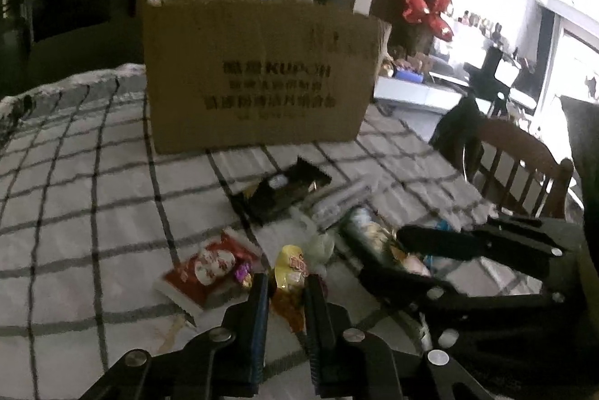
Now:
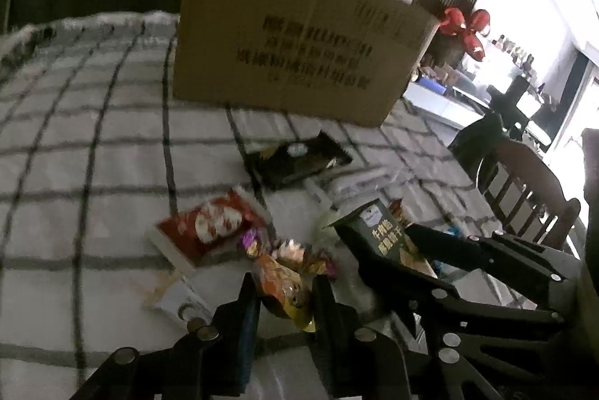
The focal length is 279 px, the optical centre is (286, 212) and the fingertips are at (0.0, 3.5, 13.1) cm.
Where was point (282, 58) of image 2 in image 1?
[248, 96]
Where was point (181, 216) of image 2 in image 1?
[182, 265]
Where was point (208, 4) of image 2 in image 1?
[168, 63]
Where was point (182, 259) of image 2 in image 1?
[189, 303]
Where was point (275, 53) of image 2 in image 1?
[241, 93]
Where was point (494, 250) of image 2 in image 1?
[489, 235]
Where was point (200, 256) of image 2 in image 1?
[204, 298]
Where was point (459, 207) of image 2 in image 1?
[446, 199]
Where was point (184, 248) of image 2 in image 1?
[190, 292]
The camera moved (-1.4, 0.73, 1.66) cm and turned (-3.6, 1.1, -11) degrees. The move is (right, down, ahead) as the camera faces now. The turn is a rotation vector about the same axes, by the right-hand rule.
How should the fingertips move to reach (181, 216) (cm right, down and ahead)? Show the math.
In image 1: (182, 265)
Lens distortion: too large to triangulate
Depth ≈ 13.9 cm
Right of the camera ≈ -5.5 cm
Down from the camera ≈ 0.2 cm
From the fingertips = (right, down, depth) − fingertips = (-5.5, 0.2, 13.9) − (0.0, 3.5, 13.1) = (-5.5, -3.3, 0.8) cm
Between the fingers? no
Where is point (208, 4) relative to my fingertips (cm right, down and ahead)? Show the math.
In image 1: (168, 63)
Lens distortion: too large to triangulate
Depth ≈ 16.3 cm
Right of the camera ≈ -5.9 cm
Down from the camera ≈ -15.8 cm
From the fingertips = (right, down, depth) − fingertips = (-5.9, -15.8, 16.3) − (0.0, 3.5, 13.1) = (-5.9, -19.3, 3.2) cm
Between the fingers? no
